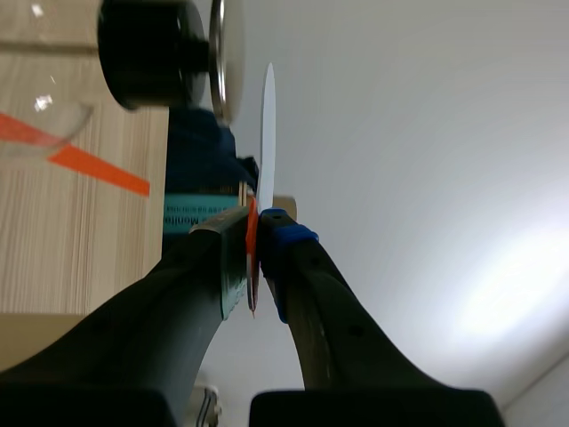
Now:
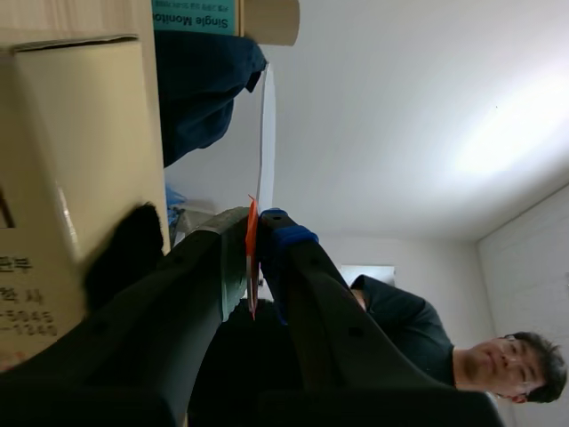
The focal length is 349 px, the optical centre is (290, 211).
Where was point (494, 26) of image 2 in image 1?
[470, 203]
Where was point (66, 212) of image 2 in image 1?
out of view
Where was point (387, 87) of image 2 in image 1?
[381, 256]
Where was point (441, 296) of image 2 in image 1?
out of view
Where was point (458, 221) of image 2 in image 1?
[476, 386]
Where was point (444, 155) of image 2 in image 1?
[448, 316]
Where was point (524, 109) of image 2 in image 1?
[517, 271]
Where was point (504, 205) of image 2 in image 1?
[523, 367]
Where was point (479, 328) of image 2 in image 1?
out of view
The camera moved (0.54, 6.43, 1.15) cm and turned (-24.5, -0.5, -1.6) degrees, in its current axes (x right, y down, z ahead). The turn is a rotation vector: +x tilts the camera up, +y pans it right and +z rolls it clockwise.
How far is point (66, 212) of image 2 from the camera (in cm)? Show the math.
Same point in image 1: out of view, so can't triangulate
Depth by eye: about 12.1 cm
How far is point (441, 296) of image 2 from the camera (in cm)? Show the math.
Same point in image 1: out of view, so can't triangulate
Depth by eye: about 232.8 cm
